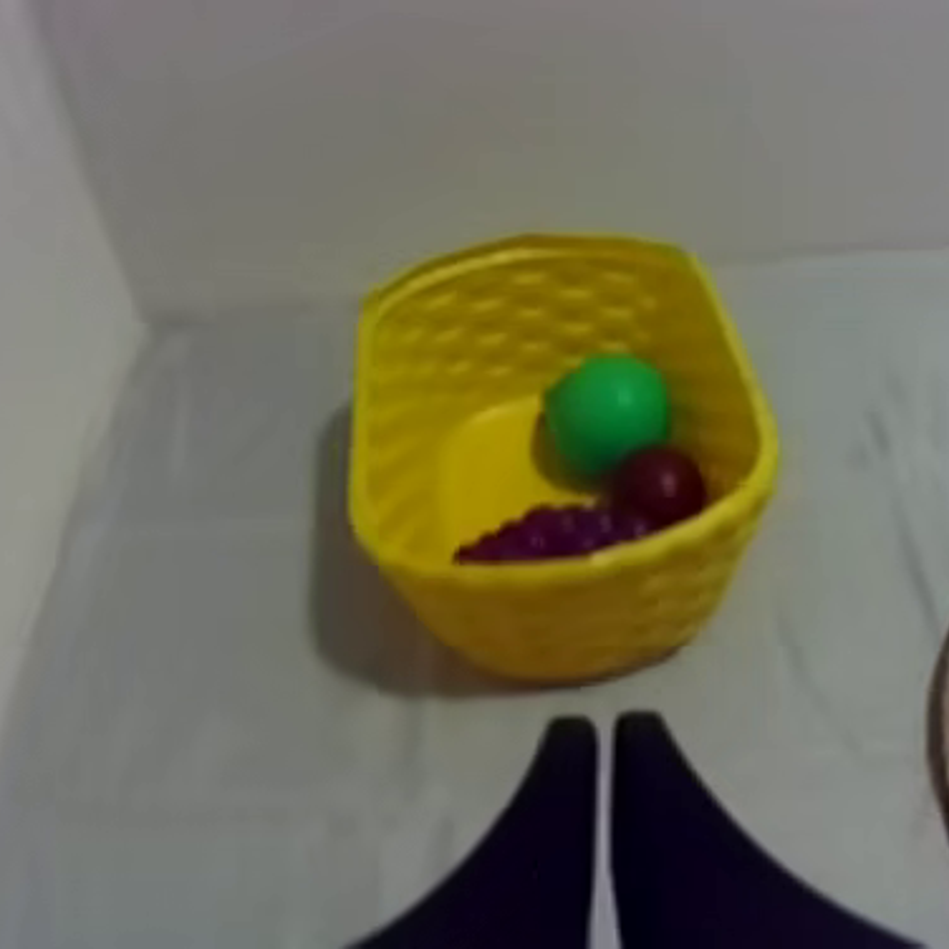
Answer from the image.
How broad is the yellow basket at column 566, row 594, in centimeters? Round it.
Approx. 19 centimeters
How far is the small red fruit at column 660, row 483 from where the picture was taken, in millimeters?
Approx. 499 millimeters
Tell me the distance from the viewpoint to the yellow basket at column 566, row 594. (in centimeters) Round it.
Approx. 38 centimeters
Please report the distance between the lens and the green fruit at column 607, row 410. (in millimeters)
Approx. 520 millimeters
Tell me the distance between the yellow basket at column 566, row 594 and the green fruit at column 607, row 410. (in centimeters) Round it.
Approx. 16 centimeters
